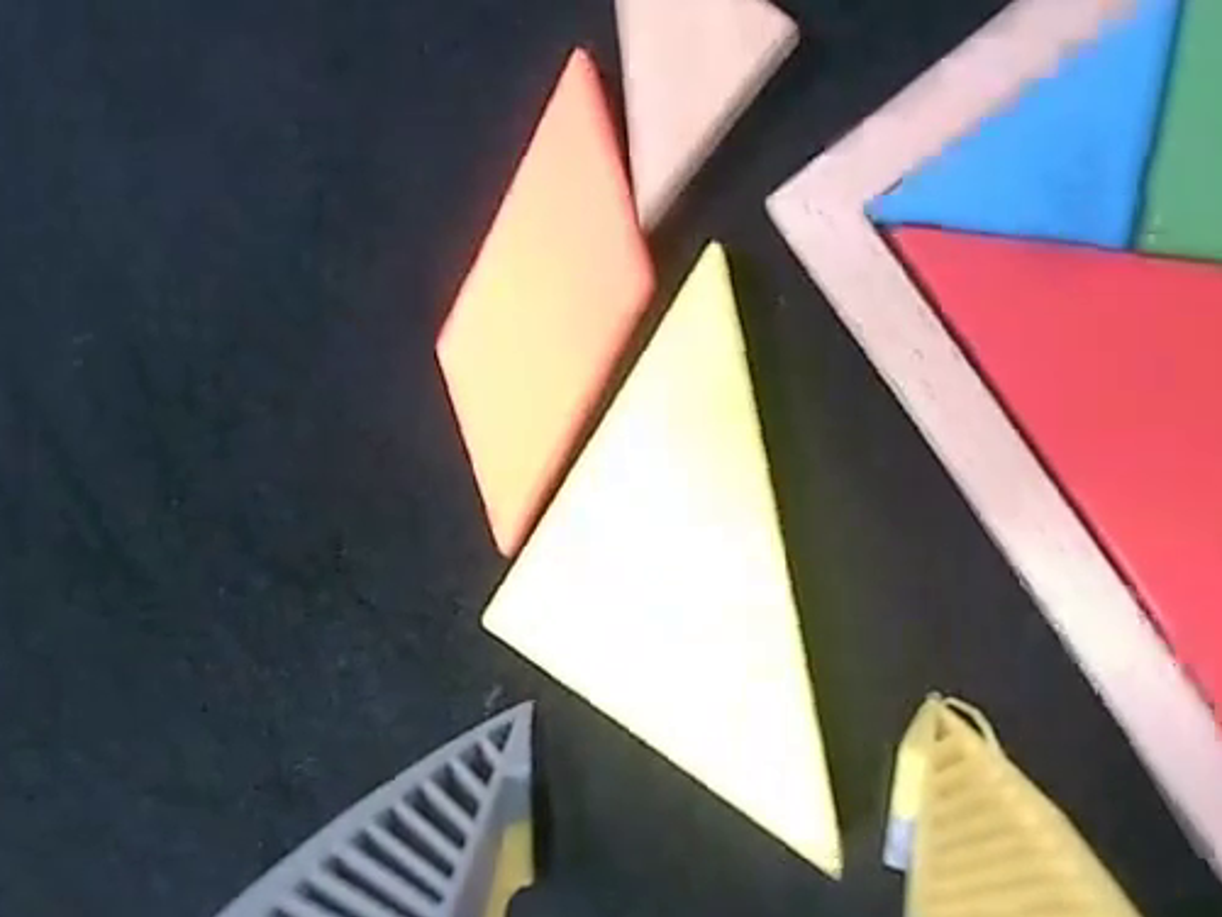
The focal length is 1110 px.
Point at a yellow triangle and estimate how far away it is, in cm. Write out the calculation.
Position in the image: (667, 574)
Opposite edges: (483, 618), (787, 558)
Size in the image = √((787 - 483)² + (618 - 558)²) = 310 px
Real size ≈ 5.0 cm
Distance = focal length · real size / size in the image = 1110 · 5.0 / 310 = 17.9 cm
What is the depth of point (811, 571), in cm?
17.0
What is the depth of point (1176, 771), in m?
0.16
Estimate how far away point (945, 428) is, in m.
0.16
